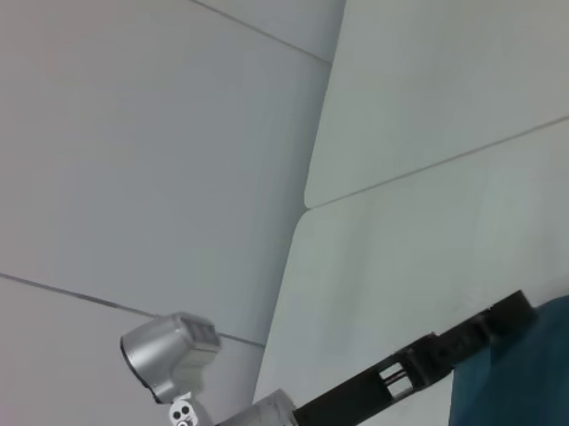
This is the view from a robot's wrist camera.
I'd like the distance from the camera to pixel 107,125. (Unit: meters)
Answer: 0.866 m.
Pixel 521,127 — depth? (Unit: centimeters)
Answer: 57.7 cm.
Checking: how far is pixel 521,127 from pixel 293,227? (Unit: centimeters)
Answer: 41.6 cm.
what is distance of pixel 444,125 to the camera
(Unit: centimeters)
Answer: 68.1 cm.
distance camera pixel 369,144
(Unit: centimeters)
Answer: 80.7 cm.
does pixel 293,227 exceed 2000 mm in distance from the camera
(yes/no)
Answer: No.
